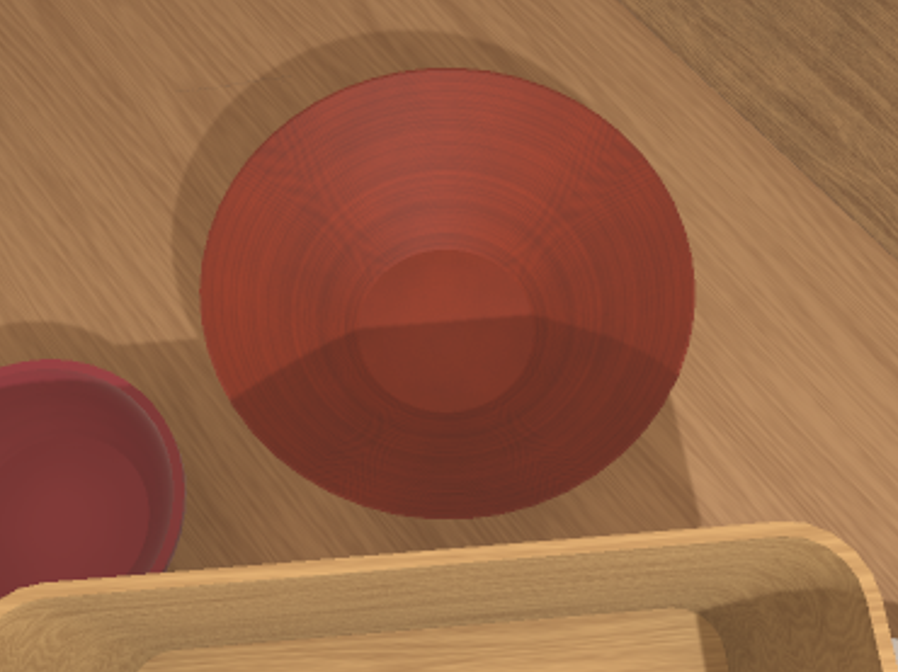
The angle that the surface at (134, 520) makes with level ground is 1°.
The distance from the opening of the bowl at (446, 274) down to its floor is 4.7cm.
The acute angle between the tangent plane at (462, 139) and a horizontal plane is 45°.
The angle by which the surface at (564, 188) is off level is 45°.
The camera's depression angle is 68°.
